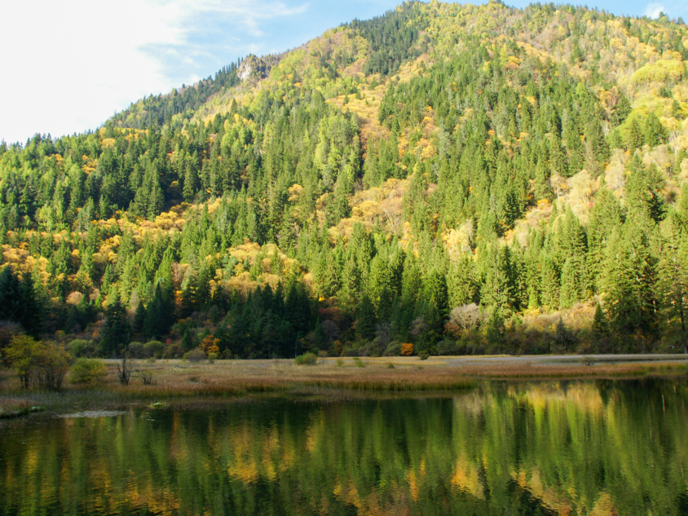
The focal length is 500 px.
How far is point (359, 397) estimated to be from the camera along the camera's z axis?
3887cm

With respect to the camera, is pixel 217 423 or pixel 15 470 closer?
pixel 15 470

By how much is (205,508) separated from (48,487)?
586 centimetres

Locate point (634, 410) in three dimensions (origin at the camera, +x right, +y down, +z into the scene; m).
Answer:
(17.77, 9.36, 31.42)

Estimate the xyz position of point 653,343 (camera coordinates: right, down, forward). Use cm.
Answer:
(4623, 1286, 7699)

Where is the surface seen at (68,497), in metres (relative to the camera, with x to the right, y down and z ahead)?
(-8.80, 7.64, 15.71)

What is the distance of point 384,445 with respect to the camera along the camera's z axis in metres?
23.1

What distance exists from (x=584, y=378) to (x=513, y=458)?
114ft

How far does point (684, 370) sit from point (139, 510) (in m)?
58.5

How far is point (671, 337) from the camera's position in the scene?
75175mm

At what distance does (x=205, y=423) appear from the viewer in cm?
2835

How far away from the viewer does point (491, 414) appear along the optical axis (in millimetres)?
31046

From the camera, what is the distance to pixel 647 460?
2017 cm

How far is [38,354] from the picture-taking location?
38.9 metres

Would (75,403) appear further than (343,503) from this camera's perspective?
Yes

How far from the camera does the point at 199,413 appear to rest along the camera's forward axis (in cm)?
3191

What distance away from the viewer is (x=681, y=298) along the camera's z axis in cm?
7619

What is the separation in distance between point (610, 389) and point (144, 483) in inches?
1508

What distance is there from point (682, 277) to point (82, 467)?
8489 cm

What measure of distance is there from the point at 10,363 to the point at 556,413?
171 ft

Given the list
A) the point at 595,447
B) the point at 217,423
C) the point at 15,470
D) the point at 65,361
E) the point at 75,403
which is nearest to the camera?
the point at 15,470

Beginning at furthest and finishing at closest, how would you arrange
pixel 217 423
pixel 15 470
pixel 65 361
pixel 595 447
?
pixel 65 361 → pixel 217 423 → pixel 595 447 → pixel 15 470

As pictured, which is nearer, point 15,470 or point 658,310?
point 15,470
